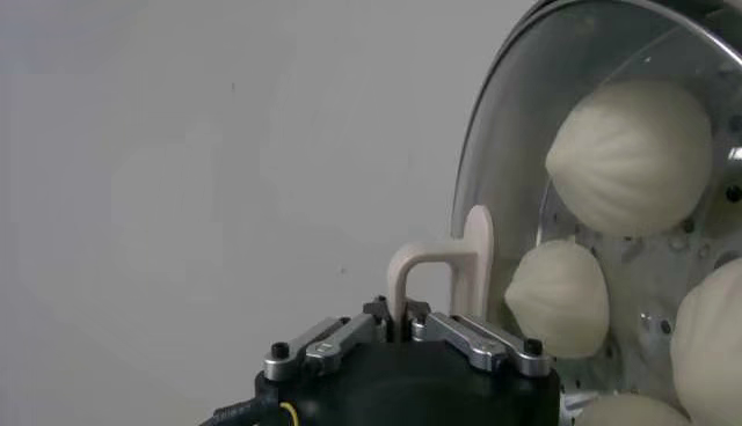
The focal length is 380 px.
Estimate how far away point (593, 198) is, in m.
0.181
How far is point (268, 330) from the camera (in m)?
0.500
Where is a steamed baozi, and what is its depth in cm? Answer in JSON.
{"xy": [630, 153], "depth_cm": 16.6}
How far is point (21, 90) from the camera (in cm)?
46.2
